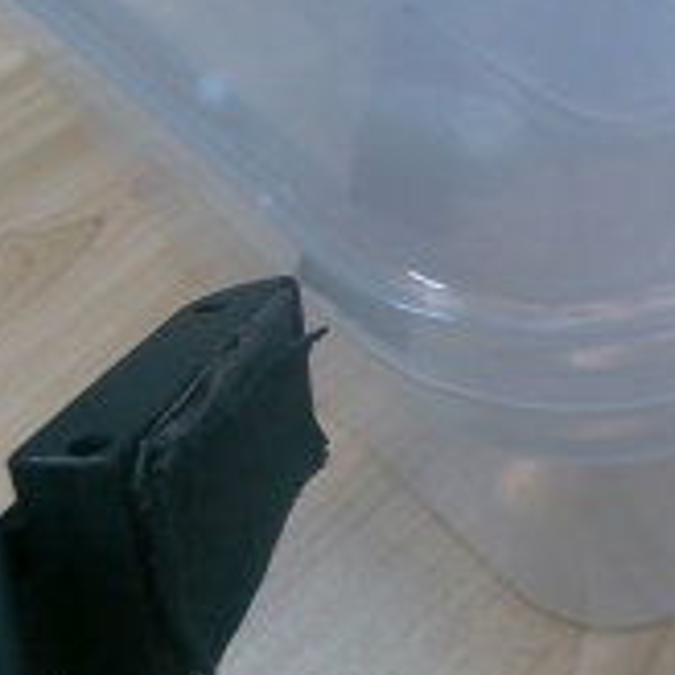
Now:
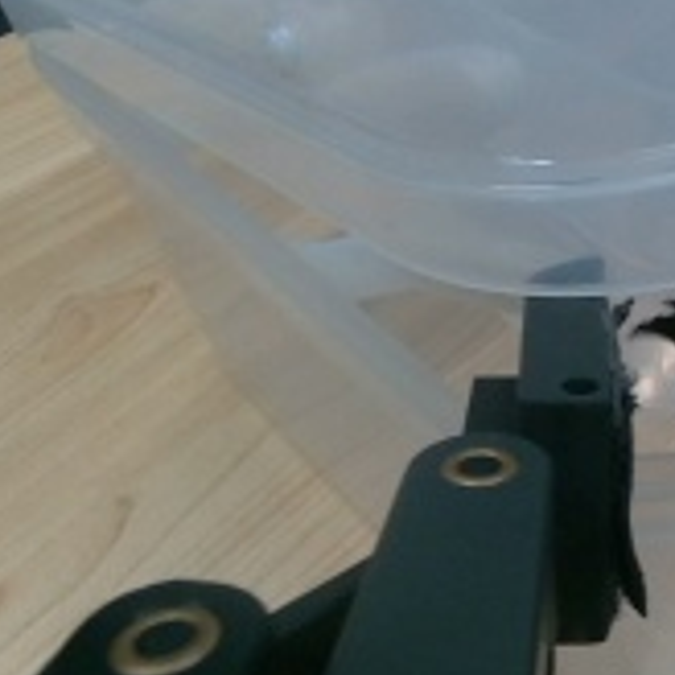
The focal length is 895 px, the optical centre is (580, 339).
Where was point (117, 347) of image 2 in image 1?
[60, 291]
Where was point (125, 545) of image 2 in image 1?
hidden
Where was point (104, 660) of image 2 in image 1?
on the gripper
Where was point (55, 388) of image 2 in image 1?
out of view
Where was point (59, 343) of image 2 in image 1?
out of view
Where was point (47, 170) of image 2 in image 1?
out of view
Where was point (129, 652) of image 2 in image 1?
on the gripper
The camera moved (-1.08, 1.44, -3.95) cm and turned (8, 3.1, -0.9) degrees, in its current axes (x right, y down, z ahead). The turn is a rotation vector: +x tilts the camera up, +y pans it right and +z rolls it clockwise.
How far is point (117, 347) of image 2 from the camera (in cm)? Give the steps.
Same point in image 1: (60, 291)
Lens distortion: small
Without the rotation = (60, 291) rotated by (-8, -3.1, 0.9) degrees = (-8, 408)
Parallax in x = -8 - 117 = -125 px
Pixels from centre = -8 - 580 = -588 px
Depth = (focal length · move right - pixels from centre · move ahead) / parallax = (895 · (-1.08) - (-588) · (-3.95)) / (-125) = (-966.6 - 2322.6) / (-125) = -3289.2 / (-125) = 26.3 cm
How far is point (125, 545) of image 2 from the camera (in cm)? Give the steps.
Same point in image 1: hidden, so can't triangulate
Estimated depth ≈ 21.8 cm
